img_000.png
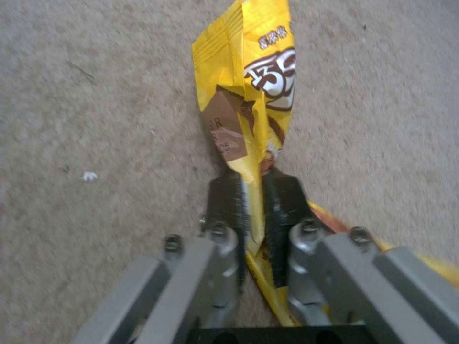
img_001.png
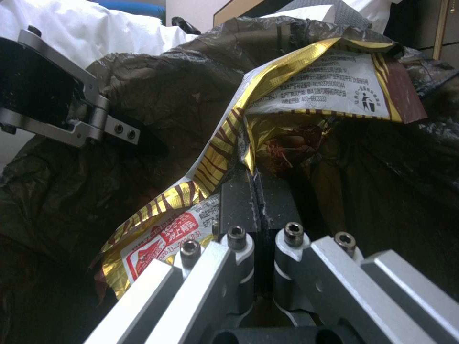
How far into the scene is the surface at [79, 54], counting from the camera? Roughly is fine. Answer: From where the picture was taken, the surface at [79, 54] is about 39 cm away.
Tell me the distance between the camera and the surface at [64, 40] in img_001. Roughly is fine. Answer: The distance between the camera and the surface at [64, 40] in img_001 comes out to 38 cm.
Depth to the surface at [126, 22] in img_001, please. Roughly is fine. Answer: In camera coordinates, the surface at [126, 22] in img_001 has a depth of 43 cm.
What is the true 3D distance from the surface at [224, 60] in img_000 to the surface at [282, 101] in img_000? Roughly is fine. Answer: The surface at [224, 60] in img_000 and the surface at [282, 101] in img_000 sit about 4 cm from each other.
